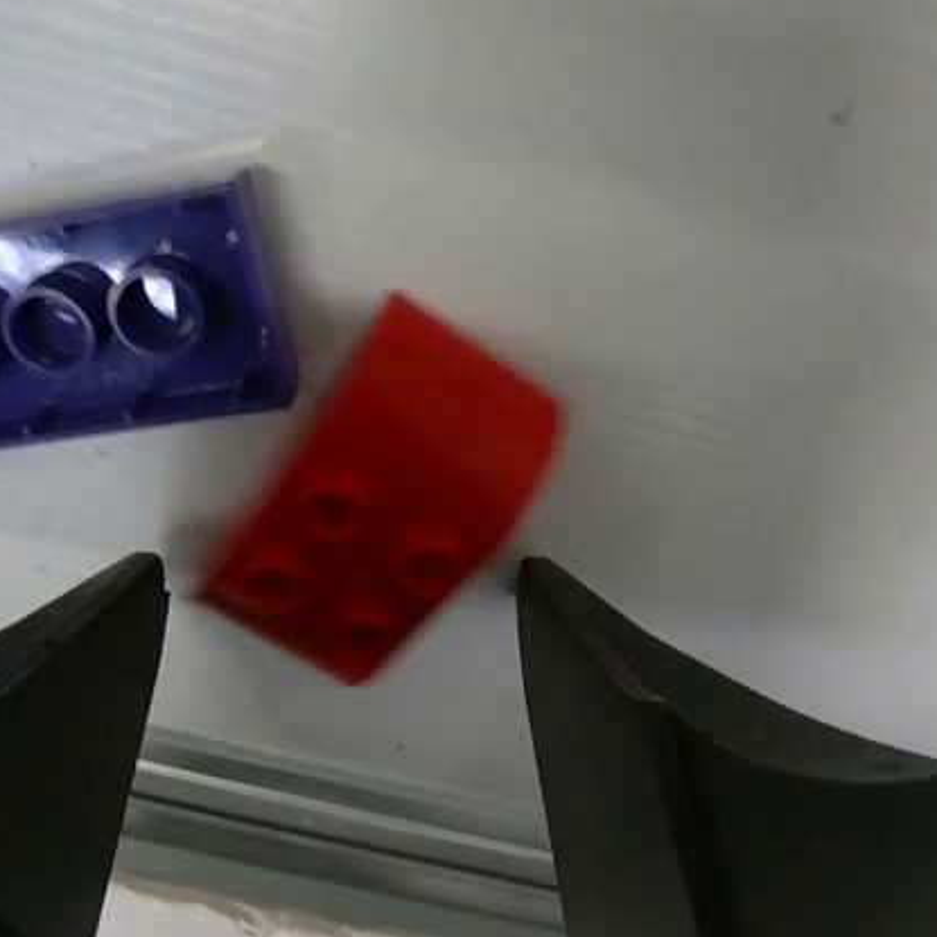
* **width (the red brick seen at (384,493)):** 3 cm
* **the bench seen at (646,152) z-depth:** 11 cm
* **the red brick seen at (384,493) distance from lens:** 13 cm
